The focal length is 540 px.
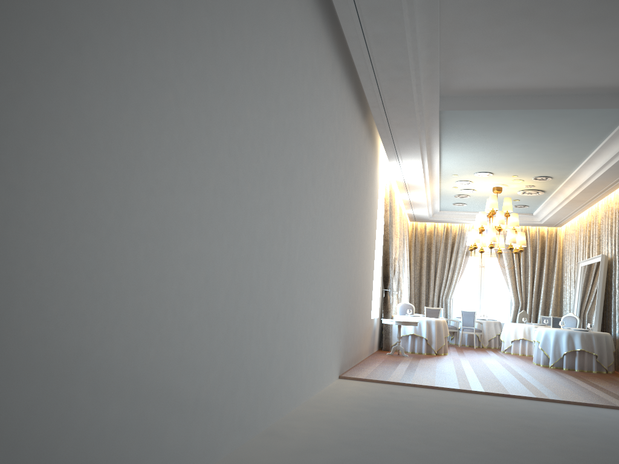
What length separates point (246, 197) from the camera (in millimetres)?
3886

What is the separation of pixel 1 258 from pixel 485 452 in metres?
3.93

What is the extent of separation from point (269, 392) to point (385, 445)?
1060 millimetres

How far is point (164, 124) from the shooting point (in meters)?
2.72

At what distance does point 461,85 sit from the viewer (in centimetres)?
837

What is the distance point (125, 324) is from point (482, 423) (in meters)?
4.26

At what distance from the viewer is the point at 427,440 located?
4.57 meters

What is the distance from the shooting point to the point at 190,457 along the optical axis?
125 inches

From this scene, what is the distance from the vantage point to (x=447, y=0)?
20.0 ft

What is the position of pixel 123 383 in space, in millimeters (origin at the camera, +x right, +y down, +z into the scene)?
(-852, 697, 2458)

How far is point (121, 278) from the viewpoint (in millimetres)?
2405

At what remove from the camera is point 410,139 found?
31.7 ft

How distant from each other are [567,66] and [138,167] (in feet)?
22.7

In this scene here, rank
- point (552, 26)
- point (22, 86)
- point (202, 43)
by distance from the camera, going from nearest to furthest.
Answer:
point (22, 86) < point (202, 43) < point (552, 26)

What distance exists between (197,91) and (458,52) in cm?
528

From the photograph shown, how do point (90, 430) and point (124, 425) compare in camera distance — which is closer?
point (90, 430)

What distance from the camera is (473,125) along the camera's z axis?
31.0 ft

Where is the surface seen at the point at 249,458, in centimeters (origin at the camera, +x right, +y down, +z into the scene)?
(-42, 156, 370)

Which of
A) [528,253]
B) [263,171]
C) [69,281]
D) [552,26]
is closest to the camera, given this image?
[69,281]

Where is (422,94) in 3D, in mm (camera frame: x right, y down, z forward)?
(1648, -2011, 7838)

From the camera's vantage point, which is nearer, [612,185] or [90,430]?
[90,430]

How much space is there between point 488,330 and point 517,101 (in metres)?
9.67

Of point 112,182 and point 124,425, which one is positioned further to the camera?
point 124,425
